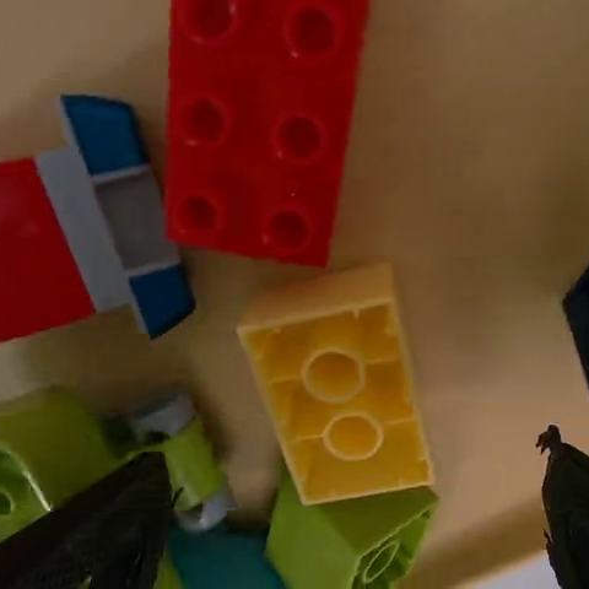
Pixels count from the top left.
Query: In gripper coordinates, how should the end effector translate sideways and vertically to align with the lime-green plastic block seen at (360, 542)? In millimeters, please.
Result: Go 1 millimeter right and 29 millimeters down.
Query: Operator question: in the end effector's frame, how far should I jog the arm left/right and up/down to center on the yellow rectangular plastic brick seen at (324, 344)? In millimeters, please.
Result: Move 7 millimeters left and 22 millimeters up.
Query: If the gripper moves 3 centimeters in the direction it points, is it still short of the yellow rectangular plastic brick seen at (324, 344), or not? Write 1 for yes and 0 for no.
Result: 0
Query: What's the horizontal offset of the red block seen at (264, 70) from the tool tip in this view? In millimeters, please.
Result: I'd say 16 millimeters left.
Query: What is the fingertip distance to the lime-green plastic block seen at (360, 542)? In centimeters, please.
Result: Roughly 3.0 centimeters.
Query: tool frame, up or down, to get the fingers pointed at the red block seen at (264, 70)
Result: Go up.
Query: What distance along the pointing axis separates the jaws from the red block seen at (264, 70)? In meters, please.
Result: 0.019 meters more.
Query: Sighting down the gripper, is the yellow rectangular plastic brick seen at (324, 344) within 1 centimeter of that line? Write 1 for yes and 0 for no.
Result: 0
